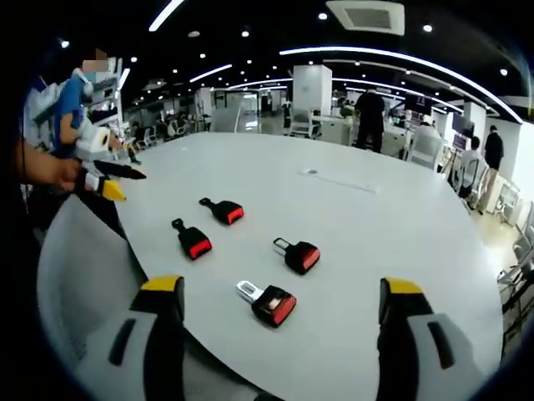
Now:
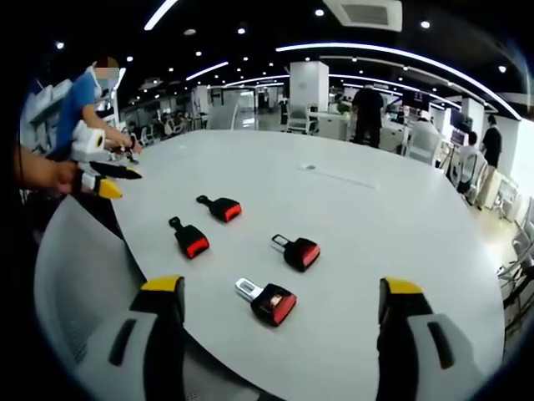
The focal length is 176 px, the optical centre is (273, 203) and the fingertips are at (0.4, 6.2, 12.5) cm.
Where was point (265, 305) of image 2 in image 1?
[265, 306]
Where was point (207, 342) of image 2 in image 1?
[207, 341]
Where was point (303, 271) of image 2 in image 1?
[303, 273]
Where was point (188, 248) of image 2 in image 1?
[191, 249]
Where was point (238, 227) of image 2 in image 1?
[240, 230]
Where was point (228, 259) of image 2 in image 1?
[230, 261]
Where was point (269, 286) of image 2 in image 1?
[269, 288]
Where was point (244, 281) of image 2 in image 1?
[245, 283]
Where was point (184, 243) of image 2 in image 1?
[187, 244]
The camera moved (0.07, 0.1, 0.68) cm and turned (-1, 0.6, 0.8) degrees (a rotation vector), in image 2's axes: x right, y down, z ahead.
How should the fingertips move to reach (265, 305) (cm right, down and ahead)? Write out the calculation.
Same point in image 1: (265, 306)
Lens distortion: too large to triangulate
Estimated depth ≈ 19.6 cm
Right of the camera ≈ -1.0 cm
Down from the camera ≈ 13.0 cm
From the fingertips = (right, down, depth) - fingertips = (-1.0, 13.0, 19.6) - (0.4, 6.2, 12.5) = (-1.4, 6.8, 7.1) cm
Between the fingers? no
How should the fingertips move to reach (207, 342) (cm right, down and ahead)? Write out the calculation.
Same point in image 1: (207, 341)
Lens distortion: too large to triangulate
Estimated depth ≈ 16.7 cm
Right of the camera ≈ -8.8 cm
Down from the camera ≈ 18.5 cm
From the fingertips = (right, down, depth) - fingertips = (-8.8, 18.5, 16.7) - (0.4, 6.2, 12.5) = (-9.2, 12.3, 4.2) cm
Between the fingers? no
